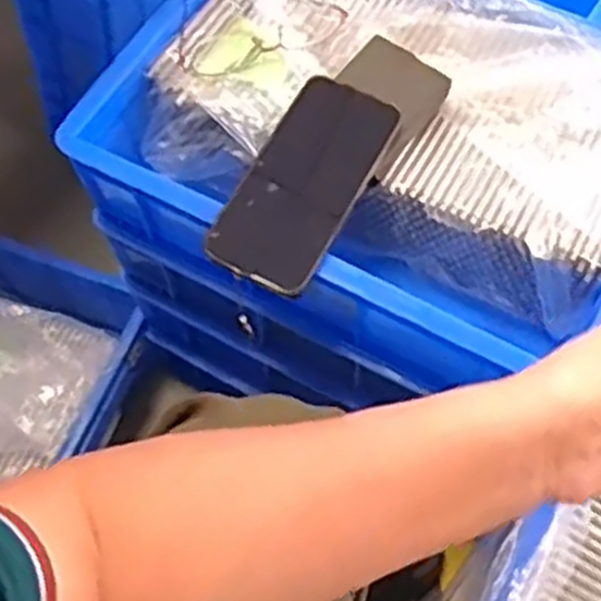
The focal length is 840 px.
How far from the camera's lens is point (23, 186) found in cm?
112.0

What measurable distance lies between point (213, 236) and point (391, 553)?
267mm

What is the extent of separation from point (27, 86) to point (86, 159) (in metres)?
0.531

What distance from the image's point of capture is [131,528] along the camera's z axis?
354 millimetres

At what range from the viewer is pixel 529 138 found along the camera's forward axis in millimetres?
615

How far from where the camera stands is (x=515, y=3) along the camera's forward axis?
625 millimetres

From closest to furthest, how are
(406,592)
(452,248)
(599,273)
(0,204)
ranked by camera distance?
(599,273) → (452,248) → (406,592) → (0,204)

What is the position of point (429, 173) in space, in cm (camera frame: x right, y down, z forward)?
(9.5, -9.4, 61.2)

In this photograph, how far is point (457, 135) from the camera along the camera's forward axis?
2.045 feet

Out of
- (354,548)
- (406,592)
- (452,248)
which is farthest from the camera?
(406,592)

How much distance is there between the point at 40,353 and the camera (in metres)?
0.857

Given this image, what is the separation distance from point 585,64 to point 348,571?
431mm

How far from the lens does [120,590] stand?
0.347 meters

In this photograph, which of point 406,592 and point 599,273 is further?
point 406,592

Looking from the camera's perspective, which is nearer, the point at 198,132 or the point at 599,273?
the point at 599,273

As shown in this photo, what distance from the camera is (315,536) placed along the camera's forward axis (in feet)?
1.151

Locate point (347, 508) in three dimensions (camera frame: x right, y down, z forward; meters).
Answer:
(0.020, 0.085, 0.352)

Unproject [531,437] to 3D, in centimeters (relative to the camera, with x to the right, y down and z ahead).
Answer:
(9.6, 5.6, 35.2)

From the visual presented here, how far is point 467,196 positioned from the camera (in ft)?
1.968

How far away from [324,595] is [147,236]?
0.381 meters

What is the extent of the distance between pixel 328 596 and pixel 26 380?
543 mm

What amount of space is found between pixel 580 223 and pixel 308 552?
0.332 metres

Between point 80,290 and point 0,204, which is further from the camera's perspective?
point 0,204
